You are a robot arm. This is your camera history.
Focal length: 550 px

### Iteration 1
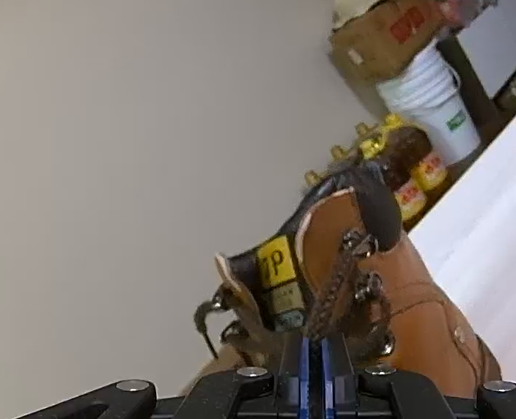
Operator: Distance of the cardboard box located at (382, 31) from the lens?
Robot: 2.05 m
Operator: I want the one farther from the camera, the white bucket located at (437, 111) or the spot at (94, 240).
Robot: the white bucket located at (437, 111)
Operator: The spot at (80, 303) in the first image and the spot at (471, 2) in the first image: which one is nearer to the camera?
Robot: the spot at (80, 303) in the first image

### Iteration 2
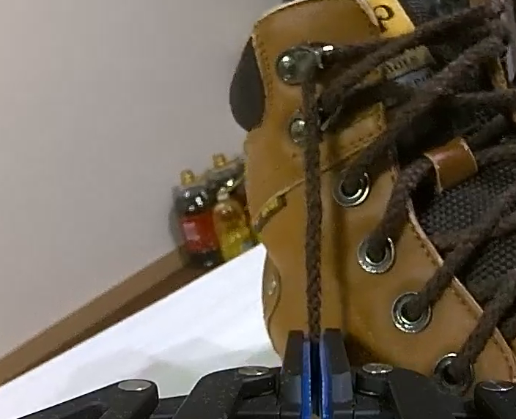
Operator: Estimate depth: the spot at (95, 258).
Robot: 1.88 m
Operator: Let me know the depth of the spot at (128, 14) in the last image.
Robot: 1.85 m
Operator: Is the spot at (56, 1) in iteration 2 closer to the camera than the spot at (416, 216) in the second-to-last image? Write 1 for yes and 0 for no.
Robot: 1
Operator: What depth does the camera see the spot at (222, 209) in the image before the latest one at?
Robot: 2.07 m
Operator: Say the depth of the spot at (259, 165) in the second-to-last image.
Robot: 2.14 m
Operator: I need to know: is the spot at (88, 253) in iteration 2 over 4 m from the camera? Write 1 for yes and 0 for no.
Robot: 0
